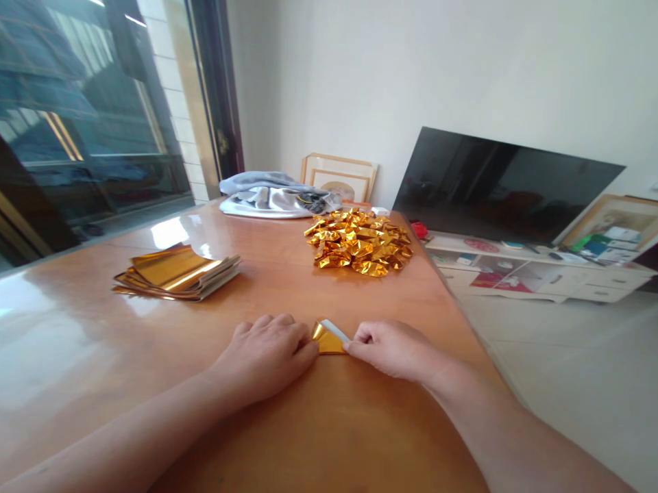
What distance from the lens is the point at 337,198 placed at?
110.2 centimetres

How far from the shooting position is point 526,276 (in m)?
1.52

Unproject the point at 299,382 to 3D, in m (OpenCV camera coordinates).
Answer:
(-0.034, 0.222, 0.269)

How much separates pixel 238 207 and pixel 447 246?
1223 millimetres

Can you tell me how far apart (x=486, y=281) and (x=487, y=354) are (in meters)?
1.61

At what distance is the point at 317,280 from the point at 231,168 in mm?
1209

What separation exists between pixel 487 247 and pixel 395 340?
1.57 metres

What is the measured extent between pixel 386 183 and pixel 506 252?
3.400 ft

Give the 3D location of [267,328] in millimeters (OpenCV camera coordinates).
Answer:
(-76, 142, 292)

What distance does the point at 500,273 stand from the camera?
166.9 cm

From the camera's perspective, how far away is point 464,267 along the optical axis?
141.5 centimetres

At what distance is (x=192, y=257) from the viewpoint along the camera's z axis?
1.613ft

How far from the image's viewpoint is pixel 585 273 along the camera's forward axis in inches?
53.79

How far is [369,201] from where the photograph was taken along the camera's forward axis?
1.54 metres

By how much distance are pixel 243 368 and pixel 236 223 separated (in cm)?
154.6

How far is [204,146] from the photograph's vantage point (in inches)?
48.13

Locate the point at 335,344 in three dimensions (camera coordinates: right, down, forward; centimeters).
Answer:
(1.2, 19.2, 31.8)

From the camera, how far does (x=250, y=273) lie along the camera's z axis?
48.1 centimetres
